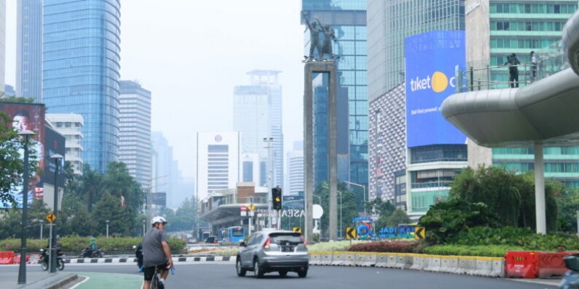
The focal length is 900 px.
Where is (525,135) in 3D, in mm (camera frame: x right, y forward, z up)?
(10357, 39375, 397)

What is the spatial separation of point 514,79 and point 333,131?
73.3 ft

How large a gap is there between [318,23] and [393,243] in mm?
23363

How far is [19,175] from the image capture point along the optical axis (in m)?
37.9

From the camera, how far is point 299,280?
2816 centimetres

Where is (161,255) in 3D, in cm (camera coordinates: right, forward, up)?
(-233, 1638, -202)

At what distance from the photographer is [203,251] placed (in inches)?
2751

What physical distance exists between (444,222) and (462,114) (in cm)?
479

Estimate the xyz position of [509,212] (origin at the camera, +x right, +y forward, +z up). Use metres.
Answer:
(11.26, 46.06, -3.51)

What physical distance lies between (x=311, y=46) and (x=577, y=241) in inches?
1151

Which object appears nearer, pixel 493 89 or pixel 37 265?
pixel 493 89

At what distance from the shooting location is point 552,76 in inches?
1294

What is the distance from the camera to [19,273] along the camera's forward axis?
26.7 m

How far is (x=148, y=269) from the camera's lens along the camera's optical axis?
16531 millimetres

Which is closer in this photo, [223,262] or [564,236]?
[564,236]

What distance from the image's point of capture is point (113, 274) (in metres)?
34.7

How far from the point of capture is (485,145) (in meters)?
42.8

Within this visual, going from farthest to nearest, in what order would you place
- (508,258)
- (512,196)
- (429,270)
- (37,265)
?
(37,265) > (512,196) > (429,270) > (508,258)

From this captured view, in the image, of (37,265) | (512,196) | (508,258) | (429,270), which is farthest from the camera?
(37,265)

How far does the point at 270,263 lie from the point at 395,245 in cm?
1268

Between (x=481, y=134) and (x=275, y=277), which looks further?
(x=481, y=134)

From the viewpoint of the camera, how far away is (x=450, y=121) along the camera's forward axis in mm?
40844

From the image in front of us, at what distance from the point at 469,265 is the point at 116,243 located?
48.2m
